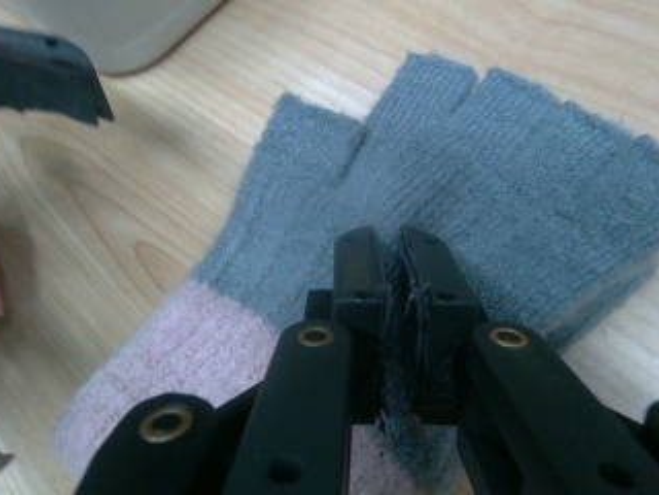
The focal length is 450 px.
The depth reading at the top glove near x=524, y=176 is 101 mm.
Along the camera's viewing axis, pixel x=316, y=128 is 126 mm out.
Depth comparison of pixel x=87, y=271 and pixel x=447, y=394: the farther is pixel x=87, y=271.
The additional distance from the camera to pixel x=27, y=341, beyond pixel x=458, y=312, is 95 mm.
